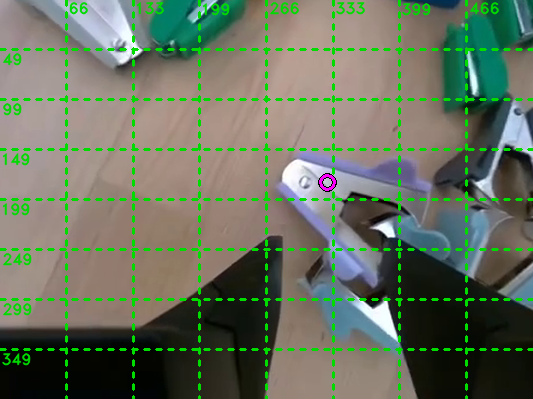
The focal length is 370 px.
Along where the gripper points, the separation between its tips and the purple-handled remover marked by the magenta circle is 1.4 in.
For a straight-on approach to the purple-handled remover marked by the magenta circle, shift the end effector 0.1 in to the left and 0.4 in up.
